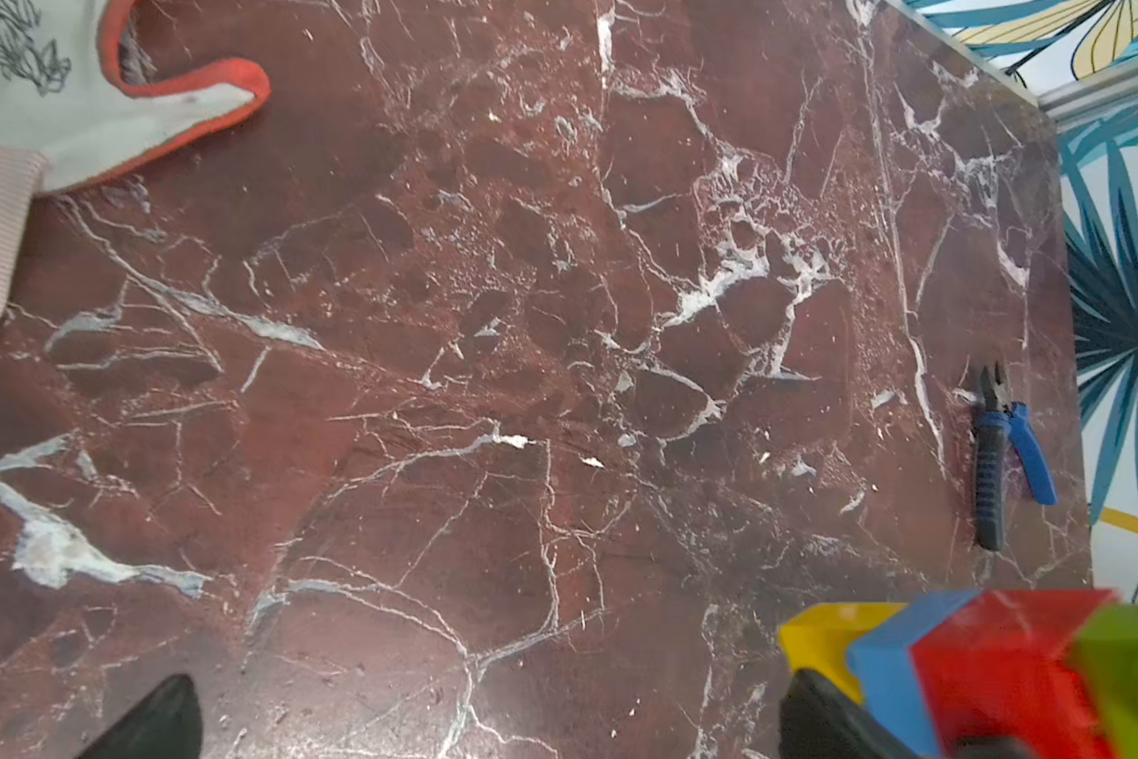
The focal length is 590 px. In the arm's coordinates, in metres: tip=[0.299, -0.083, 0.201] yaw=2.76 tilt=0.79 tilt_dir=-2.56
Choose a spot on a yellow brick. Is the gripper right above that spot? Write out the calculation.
Yellow brick: pixel (823, 629)
Where the gripper would land: (280, 548)
Error right in the image ~ 0.183 m
Error up in the image ~ -0.028 m
Image right, in the arm's axes = (cos(yaw), sin(yaw)) = (cos(2.76), sin(2.76)) = (-0.928, 0.372)
Image up, in the arm's axes = (-sin(yaw), cos(yaw)) = (-0.372, -0.928)
Move = error right * image right + error up * image up = 0.183 * (-0.928, 0.372) + (-0.028) * (-0.372, -0.928) = (-0.159, 0.094) m
Target = tip + move = (0.299, -0.083) + (-0.159, 0.094) = (0.140, 0.011) m
Distance to move = sqrt((-0.159)**2 + 0.094**2) = 0.185 m
Lined up (within 0.02 m)? 0.185 >= 0.02, so no
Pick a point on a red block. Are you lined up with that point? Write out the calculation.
Red block: pixel (999, 683)
Where the gripper would land: (280, 548)
Error right in the image ~ 0.169 m
Error up in the image ~ -0.027 m
Image right, in the arm's axes = (cos(yaw), sin(yaw)) = (cos(2.76), sin(2.76)) = (-0.928, 0.372)
Image up, in the arm's axes = (-sin(yaw), cos(yaw)) = (-0.372, -0.928)
Move = error right * image right + error up * image up = 0.169 * (-0.928, 0.372) + (-0.027) * (-0.372, -0.928) = (-0.147, 0.088) m
Target = tip + move = (0.299, -0.083) + (-0.147, 0.088) = (0.152, 0.005) m
Distance to move = sqrt((-0.147)**2 + 0.088**2) = 0.171 m
Lined up (within 0.02 m)? 0.171 >= 0.02, so no
